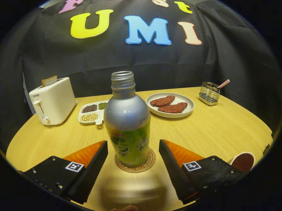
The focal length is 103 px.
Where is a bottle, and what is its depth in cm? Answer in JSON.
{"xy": [128, 122], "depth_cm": 10.6}
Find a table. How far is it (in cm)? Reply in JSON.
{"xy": [212, 132], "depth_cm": 23.8}
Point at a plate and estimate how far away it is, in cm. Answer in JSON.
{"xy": [168, 115], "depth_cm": 31.8}
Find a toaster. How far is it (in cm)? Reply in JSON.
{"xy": [53, 100], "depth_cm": 26.3}
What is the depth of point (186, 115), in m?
0.32
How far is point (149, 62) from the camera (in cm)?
63.3
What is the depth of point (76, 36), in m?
0.45
